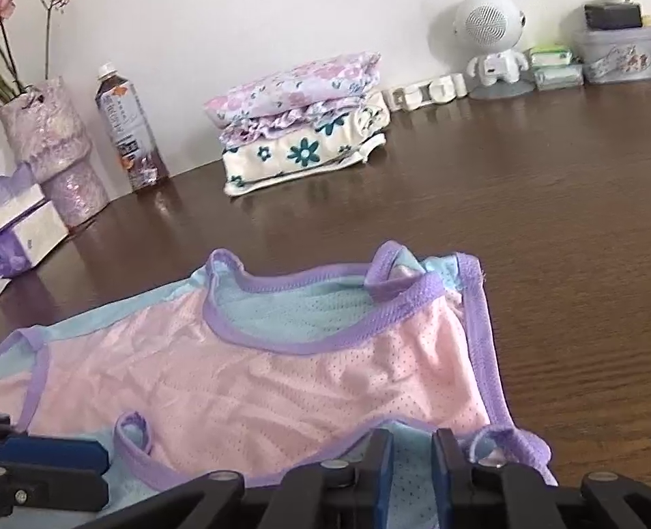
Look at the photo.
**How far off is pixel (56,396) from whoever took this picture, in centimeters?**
30.5 centimeters.

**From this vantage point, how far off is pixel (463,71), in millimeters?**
628 millimeters.

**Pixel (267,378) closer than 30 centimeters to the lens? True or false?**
True.

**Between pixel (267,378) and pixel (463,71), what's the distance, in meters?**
0.540 meters.

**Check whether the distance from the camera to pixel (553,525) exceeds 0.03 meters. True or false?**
True.

